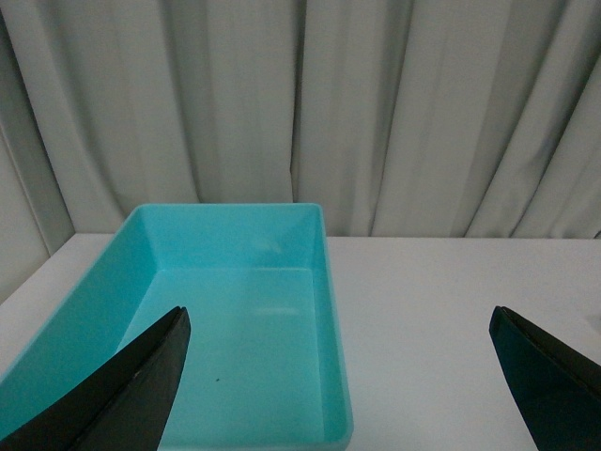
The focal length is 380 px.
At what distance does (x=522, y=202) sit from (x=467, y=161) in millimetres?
114

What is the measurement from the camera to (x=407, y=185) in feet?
1.637

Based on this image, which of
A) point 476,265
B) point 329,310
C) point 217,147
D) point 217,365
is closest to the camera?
point 329,310

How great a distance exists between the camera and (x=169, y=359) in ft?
0.285

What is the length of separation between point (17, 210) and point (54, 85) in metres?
0.187

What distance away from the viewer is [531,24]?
40.5 centimetres

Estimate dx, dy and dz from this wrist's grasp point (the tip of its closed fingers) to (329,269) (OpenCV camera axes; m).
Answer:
(0.018, 0.014, 0.247)

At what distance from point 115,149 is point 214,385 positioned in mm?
321

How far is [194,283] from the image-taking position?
19.75 inches

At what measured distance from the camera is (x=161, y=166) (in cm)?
48.3

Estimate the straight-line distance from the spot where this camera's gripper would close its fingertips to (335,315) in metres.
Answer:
0.193

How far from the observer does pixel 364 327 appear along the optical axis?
0.443 m

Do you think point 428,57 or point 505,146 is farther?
point 505,146

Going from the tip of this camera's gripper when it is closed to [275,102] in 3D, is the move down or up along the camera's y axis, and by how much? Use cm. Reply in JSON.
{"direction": "up", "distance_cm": 17.0}

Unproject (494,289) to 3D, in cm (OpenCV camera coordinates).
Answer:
(26.6, 8.0, 51.0)

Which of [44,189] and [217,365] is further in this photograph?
[44,189]

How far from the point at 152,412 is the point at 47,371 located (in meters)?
0.297

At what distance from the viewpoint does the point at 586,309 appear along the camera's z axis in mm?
475

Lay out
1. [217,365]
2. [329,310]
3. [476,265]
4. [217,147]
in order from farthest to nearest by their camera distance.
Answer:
[476,265] > [217,147] > [217,365] > [329,310]

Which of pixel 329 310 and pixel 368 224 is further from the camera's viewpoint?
pixel 368 224

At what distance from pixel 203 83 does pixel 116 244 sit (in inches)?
8.18

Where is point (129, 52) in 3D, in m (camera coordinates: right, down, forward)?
(-0.186, -0.195, 0.405)

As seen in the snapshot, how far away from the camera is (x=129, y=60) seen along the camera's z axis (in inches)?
16.13

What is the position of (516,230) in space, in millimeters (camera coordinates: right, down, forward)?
(322, -1, 553)

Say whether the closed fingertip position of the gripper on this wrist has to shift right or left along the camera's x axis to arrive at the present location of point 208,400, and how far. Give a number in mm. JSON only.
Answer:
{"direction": "left", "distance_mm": 96}

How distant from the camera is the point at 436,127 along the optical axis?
45.2 cm

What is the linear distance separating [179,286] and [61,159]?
225 mm
